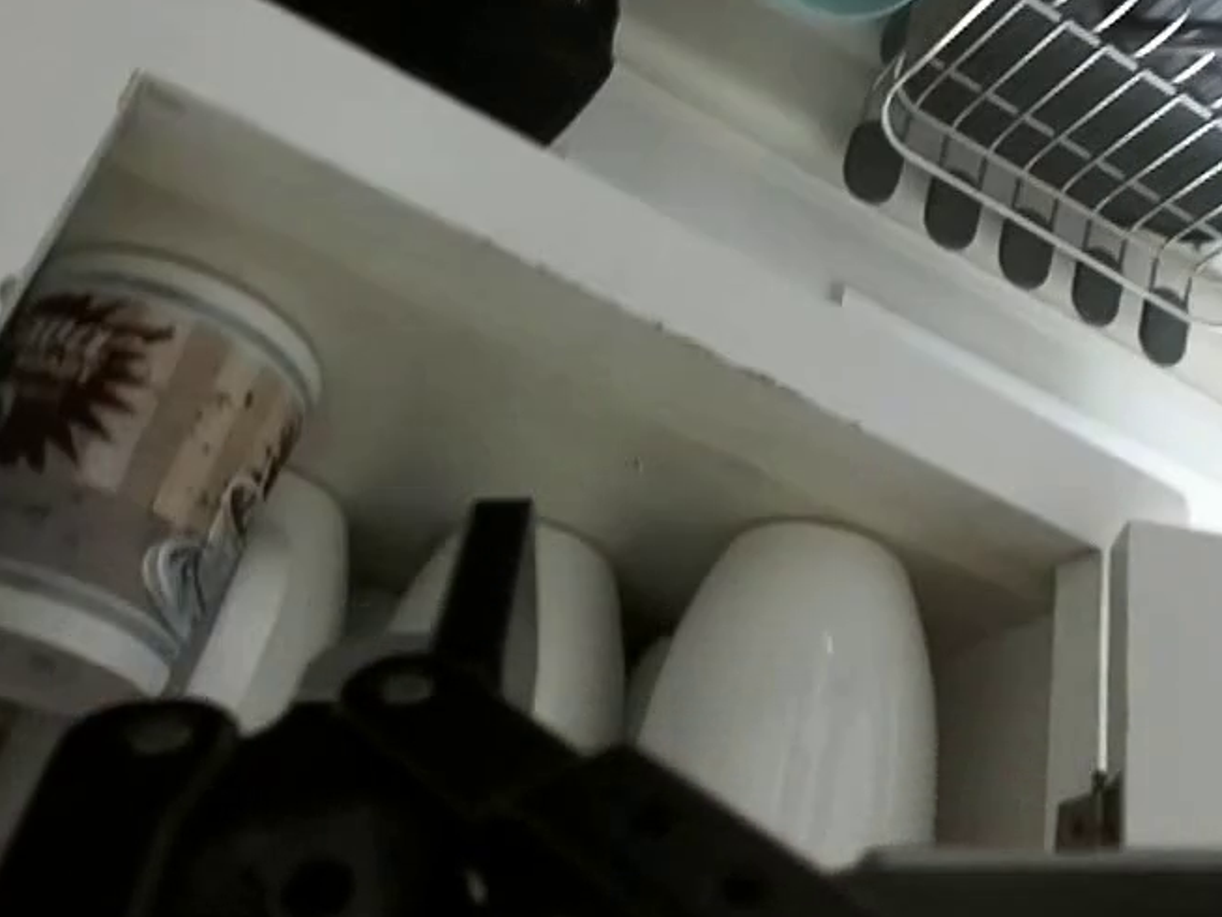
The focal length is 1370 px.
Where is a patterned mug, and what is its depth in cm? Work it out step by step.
Position in the image: (115, 455)
Endpoints: (6, 703), (198, 272)
Apparent size = sqrt((198 - 6)**2 + (703 - 272)**2) = 472 px
Actual size ~ 12.5 cm
Distance from the camera = focal length * actual size / apparent size = 1370 * 12.5 / 472 = 36.3 cm
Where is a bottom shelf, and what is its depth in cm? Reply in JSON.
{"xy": [508, 347], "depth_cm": 38.3}
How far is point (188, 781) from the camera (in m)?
0.103
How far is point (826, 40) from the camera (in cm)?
88.5
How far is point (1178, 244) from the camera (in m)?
0.966
